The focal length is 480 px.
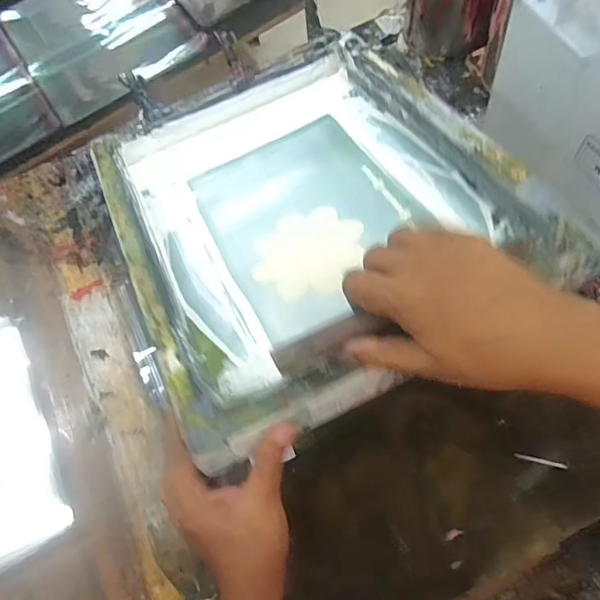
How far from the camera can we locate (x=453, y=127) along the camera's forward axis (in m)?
0.471

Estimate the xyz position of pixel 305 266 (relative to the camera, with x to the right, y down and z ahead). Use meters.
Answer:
(0.006, -0.030, 0.464)

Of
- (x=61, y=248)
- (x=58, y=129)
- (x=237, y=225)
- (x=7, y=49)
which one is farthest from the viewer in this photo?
(x=7, y=49)

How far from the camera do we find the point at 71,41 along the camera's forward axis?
131.0cm

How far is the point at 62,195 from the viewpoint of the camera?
0.643m

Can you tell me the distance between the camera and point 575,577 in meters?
0.383

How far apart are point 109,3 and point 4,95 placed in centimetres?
36.7

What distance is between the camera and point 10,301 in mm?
587

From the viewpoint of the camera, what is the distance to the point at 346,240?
47.0cm

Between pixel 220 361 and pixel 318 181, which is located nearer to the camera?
pixel 220 361

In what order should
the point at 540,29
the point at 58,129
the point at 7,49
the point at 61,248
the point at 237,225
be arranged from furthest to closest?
the point at 7,49
the point at 58,129
the point at 61,248
the point at 237,225
the point at 540,29

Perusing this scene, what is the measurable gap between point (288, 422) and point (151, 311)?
0.166m

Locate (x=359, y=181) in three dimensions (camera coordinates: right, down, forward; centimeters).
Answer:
(6.4, -12.1, 51.4)

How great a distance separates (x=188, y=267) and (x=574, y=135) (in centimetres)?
37.7

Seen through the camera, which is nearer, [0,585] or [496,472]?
[0,585]

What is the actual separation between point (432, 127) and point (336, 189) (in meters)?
0.112

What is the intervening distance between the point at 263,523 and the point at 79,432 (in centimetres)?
26.1

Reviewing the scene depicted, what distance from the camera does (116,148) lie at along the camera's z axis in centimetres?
60.2

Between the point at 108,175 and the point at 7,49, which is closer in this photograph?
the point at 108,175

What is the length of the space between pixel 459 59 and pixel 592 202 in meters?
0.311

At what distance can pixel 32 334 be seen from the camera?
560 millimetres

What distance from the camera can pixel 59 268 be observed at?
0.596 m

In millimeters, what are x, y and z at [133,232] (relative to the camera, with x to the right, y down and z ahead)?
(-162, -63, 487)
